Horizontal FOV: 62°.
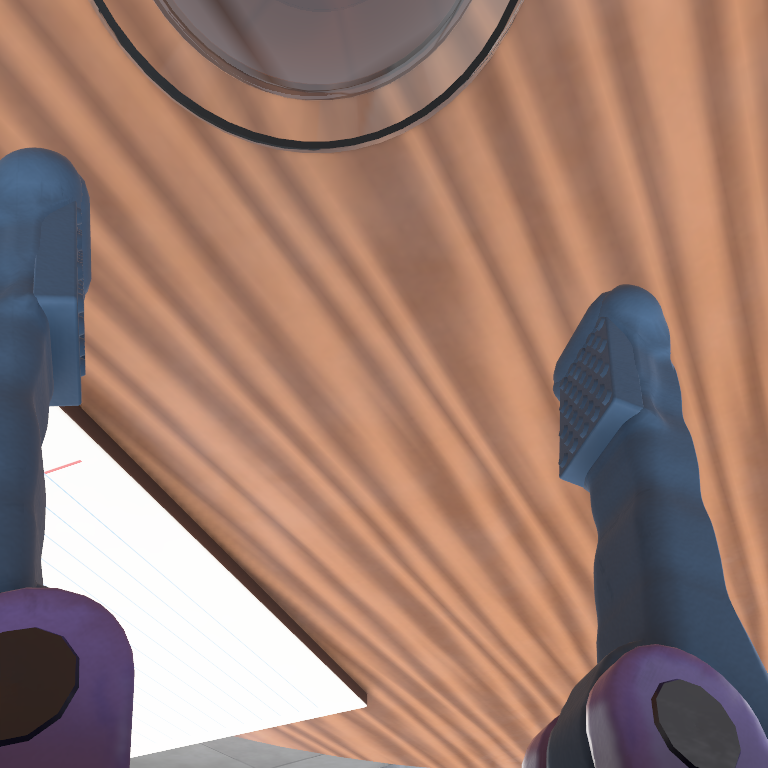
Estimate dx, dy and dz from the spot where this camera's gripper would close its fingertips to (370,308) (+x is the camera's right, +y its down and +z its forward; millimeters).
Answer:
(1, -9, 124)

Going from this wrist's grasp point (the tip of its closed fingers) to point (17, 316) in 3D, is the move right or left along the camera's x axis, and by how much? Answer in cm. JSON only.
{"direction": "left", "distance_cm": 4.2}

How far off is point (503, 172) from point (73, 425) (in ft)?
0.68

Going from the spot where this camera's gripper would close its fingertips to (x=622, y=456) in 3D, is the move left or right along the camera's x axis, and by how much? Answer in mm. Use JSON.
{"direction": "right", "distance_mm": 47}

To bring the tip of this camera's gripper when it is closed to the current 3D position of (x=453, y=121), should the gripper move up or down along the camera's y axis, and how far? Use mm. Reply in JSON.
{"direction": "up", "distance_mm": 65}

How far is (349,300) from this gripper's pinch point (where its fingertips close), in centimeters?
12.1

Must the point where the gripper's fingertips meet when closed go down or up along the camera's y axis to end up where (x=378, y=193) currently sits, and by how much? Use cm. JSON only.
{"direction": "up", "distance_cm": 4.6}

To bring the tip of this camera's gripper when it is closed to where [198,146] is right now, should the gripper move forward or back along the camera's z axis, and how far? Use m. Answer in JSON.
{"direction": "forward", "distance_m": 0.077}

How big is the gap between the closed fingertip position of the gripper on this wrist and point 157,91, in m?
0.12

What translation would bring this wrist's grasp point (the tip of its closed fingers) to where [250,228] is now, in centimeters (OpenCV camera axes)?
(-4.2, -3.5, 9.8)

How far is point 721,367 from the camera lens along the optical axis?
289 mm

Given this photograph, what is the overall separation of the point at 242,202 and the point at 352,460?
14.2 centimetres

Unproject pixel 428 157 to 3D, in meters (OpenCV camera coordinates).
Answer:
(0.015, -0.077, 0.218)

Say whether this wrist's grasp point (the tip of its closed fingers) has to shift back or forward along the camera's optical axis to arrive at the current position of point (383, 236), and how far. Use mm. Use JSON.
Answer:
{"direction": "forward", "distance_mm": 103}

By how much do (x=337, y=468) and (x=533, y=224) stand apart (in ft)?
0.51

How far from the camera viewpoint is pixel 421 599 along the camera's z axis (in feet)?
1.34

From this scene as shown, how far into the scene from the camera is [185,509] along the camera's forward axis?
336mm

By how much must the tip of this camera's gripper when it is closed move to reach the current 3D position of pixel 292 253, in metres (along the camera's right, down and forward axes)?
(-0.028, -0.027, 0.105)

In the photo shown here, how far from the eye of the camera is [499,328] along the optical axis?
268 millimetres

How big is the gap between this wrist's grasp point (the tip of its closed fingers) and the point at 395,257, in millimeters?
112
